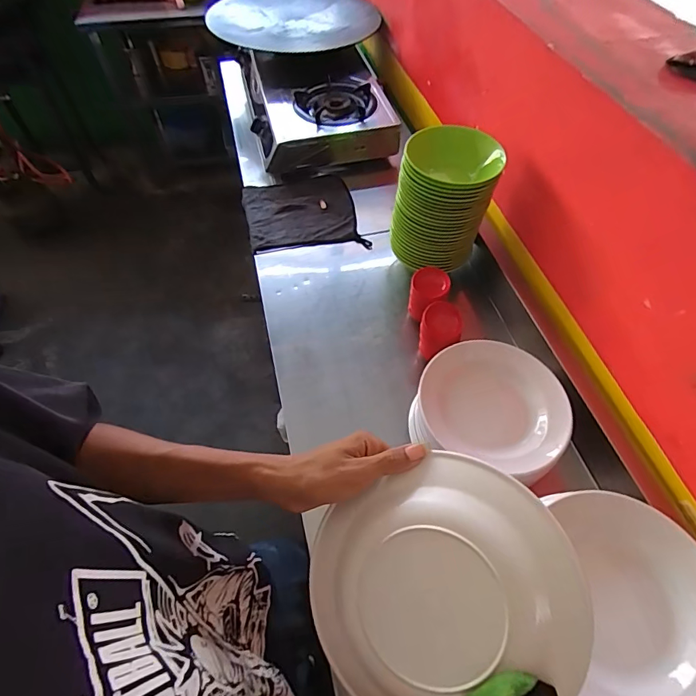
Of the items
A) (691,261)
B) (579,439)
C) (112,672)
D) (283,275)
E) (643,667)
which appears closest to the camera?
(112,672)

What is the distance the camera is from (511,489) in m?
0.342

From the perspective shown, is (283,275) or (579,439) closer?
(579,439)

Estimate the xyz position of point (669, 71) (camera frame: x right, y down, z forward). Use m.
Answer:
(0.485, -0.417, 0.653)

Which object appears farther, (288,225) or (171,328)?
(171,328)

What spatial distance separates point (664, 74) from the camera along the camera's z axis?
65.5 centimetres

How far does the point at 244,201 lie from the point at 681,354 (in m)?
1.002

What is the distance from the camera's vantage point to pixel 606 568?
1.577 feet

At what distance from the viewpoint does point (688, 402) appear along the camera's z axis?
56.5 cm

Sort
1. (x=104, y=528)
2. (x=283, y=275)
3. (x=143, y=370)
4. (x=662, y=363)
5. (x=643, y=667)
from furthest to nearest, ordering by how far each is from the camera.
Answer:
(x=143, y=370)
(x=283, y=275)
(x=662, y=363)
(x=643, y=667)
(x=104, y=528)

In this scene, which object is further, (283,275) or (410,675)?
(283,275)

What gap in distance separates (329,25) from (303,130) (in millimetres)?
460

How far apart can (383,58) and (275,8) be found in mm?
427

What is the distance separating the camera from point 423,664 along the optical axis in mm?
318

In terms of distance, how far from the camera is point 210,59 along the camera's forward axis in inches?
86.73

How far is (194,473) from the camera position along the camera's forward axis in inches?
15.03

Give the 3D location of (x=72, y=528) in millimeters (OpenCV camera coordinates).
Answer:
(-162, 106, 254)

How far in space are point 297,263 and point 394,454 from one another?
730 mm

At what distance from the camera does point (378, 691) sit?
33.9cm

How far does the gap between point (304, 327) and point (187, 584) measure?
2.001ft

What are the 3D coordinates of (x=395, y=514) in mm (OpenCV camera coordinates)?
(39, 137, 357)

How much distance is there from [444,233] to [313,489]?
63.5cm

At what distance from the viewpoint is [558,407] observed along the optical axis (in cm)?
65.1
